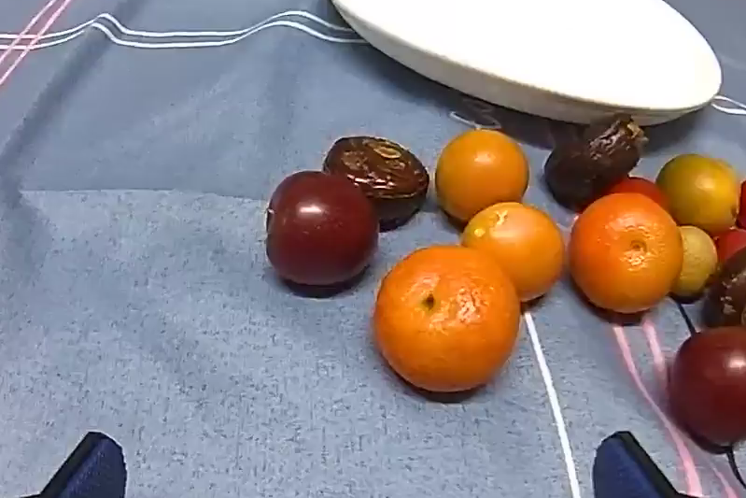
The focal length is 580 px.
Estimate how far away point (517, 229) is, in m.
0.181
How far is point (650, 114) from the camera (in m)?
0.242
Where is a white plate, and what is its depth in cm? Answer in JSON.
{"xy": [513, 21], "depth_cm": 34.0}
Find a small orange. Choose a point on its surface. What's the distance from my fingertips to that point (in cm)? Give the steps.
Where the fingertips would meet: at (357, 430), depth ~ 13.1 cm
Small orange: at (446, 320), depth ~ 15.7 cm
Ahead = object depth - fingertip depth = 15.7 - 13.1 = 2.6 cm
Right of the fingertips ~ 2.4 cm
Down from the fingertips ~ -2.4 cm
Straight-line distance = sqrt(ahead**2 + right**2 + down**2) = sqrt(2.6**2 + 2.4**2 + (-2.4)**2) = 4.3 cm
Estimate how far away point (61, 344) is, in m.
0.176
